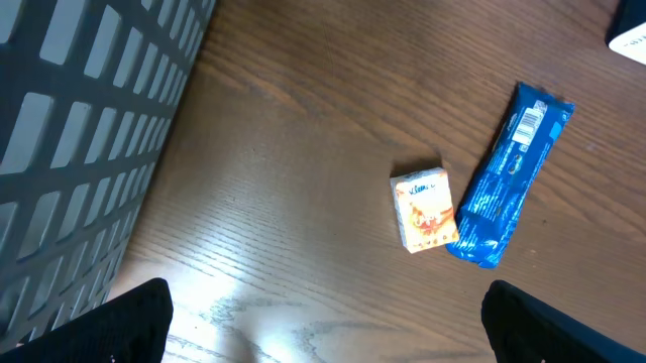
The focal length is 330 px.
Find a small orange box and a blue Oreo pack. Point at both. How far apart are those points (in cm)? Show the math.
Small orange box: at (420, 188), depth ≈ 31.2 cm
Blue Oreo pack: at (488, 216), depth ≈ 33.0 cm
Offset in the image plane ≈ 8.0 cm
Depth offset = 33.0 − 31.2 = 1.8 cm
Straight-line distance = √(offset in the image plane² + depth offset²) = √(8.0² + 1.8²) = 8.2 cm
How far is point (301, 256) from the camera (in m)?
0.335
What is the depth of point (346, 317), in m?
0.348
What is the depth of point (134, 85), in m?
0.159
